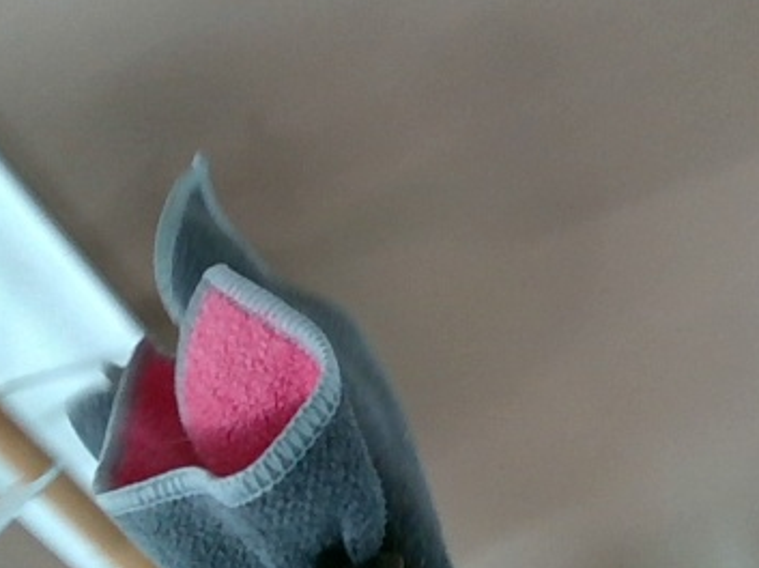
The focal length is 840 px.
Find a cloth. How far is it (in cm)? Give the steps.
Location: (256, 448)
Endpoints: (158, 560), (374, 360)
Size in pixels = √((374 − 158)² + (560 − 360)²) = 294 px
Actual size ≈ 5.7 cm
Depth = focal length × actual size / size in pixels = 840 × 5.7 / 294 = 16.3 cm
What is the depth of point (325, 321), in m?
0.164
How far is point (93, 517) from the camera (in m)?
0.312
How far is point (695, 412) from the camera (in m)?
0.511
